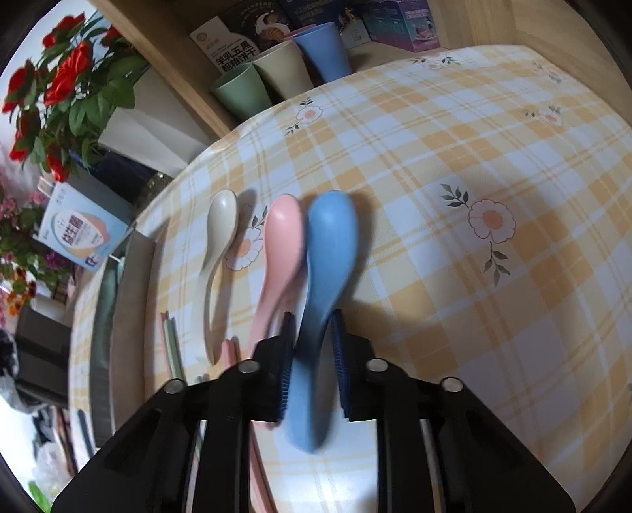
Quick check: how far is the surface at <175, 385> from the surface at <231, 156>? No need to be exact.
Around 27 cm.
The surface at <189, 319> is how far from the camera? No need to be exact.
18 cm, roughly.
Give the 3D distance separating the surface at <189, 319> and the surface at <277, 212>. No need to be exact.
It's about 12 cm.
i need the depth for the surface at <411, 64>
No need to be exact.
Around 23 cm.
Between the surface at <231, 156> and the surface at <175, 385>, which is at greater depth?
It's the surface at <231, 156>.
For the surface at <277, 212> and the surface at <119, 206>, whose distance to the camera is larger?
The surface at <119, 206>, by depth.
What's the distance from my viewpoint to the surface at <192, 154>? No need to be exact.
Looks like 32 cm.
